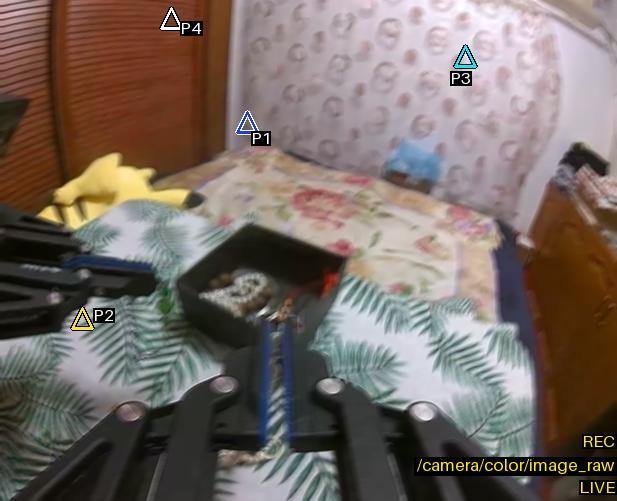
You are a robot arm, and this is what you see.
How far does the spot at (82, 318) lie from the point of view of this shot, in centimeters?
26.0 centimeters

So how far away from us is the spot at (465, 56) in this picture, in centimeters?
142.2 centimeters

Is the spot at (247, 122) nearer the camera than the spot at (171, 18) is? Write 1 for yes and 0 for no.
0

